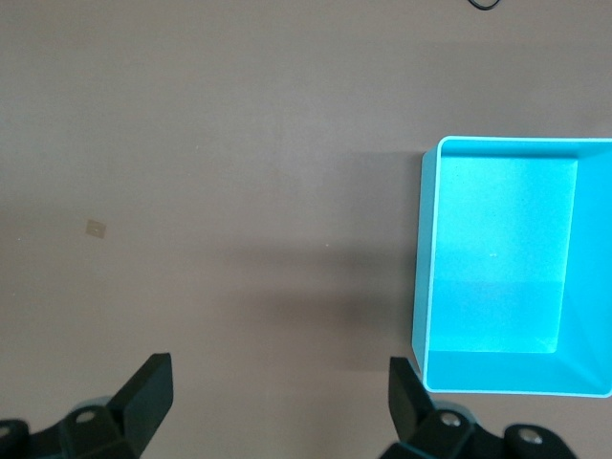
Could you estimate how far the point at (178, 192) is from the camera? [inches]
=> About 22 in
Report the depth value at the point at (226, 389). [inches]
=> About 23 in
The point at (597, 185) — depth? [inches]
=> About 19 in
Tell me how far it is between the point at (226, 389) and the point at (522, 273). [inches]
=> About 19 in
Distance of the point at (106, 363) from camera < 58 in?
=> Yes
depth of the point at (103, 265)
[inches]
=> About 22 in
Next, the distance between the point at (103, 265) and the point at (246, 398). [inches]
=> About 12 in
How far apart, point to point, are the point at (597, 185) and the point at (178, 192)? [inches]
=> About 23 in
